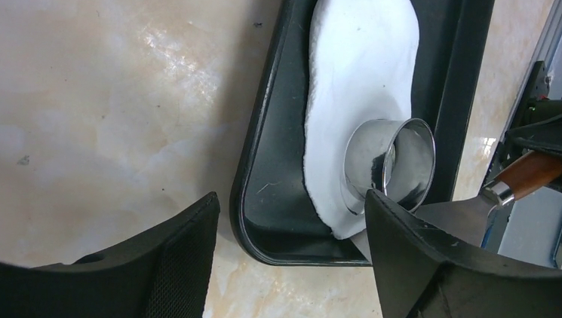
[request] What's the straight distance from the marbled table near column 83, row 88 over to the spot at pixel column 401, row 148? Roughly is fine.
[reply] 22 cm
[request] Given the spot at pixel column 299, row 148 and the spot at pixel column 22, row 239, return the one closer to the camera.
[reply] the spot at pixel column 22, row 239
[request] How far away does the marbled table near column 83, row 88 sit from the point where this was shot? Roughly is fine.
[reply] 14 cm
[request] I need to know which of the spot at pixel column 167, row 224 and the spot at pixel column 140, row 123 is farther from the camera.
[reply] the spot at pixel column 140, row 123
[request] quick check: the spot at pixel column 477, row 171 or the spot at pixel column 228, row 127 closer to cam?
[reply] the spot at pixel column 228, row 127
